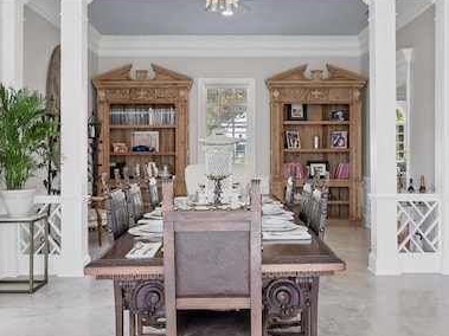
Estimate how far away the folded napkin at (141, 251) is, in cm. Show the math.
Edge pixels: (125, 256), (161, 241)
Real size ≈ 17.2 cm
Size in pixels = √((161 - 125)² + (256 - 241)²) = 39 px
Focal length ≈ 510 px
Depth = focal length × real size / size in pixels = 510 × 17.2 / 39 = 224.9 cm
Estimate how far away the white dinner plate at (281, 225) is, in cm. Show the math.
Edge pixels: (261, 225), (297, 225)
Real size ≈ 18.7 cm
Size in pixels = 297 - 261 = 36 px
Depth = focal length × real size / size in pixels = 510 × 18.7 / 36 = 264.9 cm
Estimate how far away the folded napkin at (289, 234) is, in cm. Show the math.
Edge pixels: (262, 237), (311, 235)
Real size ≈ 24.0 cm
Size in pixels = √((311 - 262)² + (237 - 235)²) = 49 px
Depth = focal length × real size / size in pixels = 510 × 24.0 / 49 = 249.8 cm
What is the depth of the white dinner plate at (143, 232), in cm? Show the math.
Edge pixels: (128, 232), (162, 232)
Real size ≈ 17.5 cm
Size in pixels = 162 - 128 = 34 px
Depth = focal length × real size / size in pixels = 510 × 17.5 / 34 = 262.5 cm
